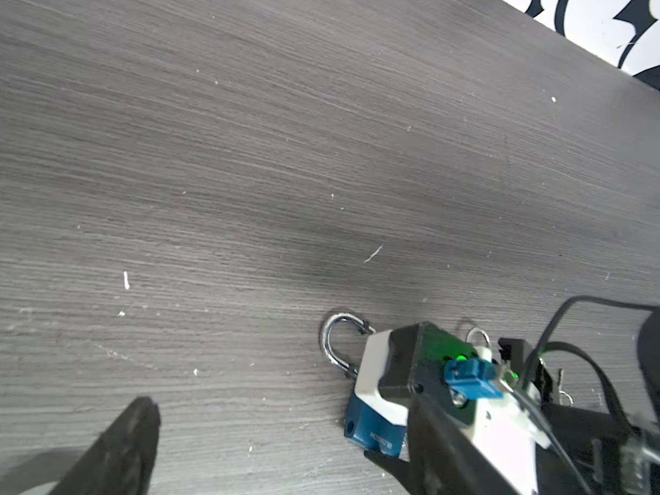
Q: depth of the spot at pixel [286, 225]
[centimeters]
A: 27.0
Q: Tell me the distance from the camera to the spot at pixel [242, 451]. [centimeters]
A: 23.4
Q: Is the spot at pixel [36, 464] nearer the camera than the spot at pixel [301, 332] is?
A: yes
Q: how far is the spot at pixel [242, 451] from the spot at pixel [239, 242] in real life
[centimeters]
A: 12.3
